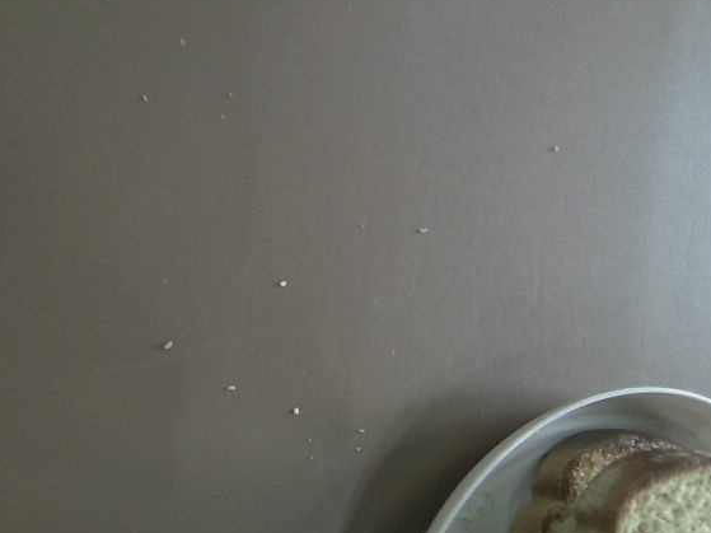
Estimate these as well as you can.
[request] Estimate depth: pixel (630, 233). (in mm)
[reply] Along the camera's viewing axis, pixel (630, 233) is 251 mm out.
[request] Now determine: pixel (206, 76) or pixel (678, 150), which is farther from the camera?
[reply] Ranking pixel (206, 76) and pixel (678, 150) by depth, the farther comes out as pixel (678, 150).
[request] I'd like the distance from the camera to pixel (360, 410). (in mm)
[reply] From where the picture was taken, pixel (360, 410) is about 210 mm away.
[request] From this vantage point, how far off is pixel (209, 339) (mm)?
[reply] In this image, the depth of pixel (209, 339) is roughly 194 mm.
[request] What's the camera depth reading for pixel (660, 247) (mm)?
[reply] The distance from the camera to pixel (660, 247) is 257 mm.
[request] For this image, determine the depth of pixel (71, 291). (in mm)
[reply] As far as I can tell, pixel (71, 291) is 181 mm from the camera.
